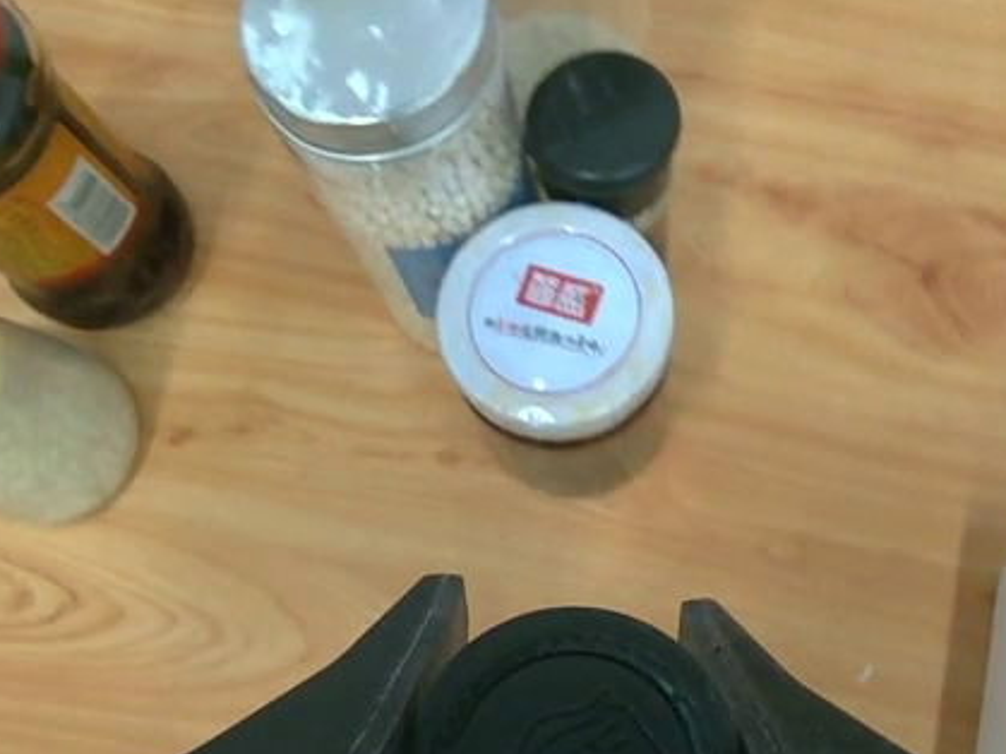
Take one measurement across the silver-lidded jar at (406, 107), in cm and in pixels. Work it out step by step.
Actual size ≈ 5.0 cm
Endpoints: (310, 169), (497, 51)
Apparent size = √((497 - 310)² + (169 - 51)²) = 221 px
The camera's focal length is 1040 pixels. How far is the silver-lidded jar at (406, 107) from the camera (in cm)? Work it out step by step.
Depth = focal length × actual size / apparent size = 1040 × 5.0 / 221 = 23.5 cm
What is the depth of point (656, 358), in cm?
26.1
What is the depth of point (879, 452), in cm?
34.9
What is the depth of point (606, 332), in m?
0.263
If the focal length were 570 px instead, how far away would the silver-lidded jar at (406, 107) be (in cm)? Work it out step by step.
Depth = focal length × actual size / apparent size = 570 × 5.0 / 221 = 12.9 cm
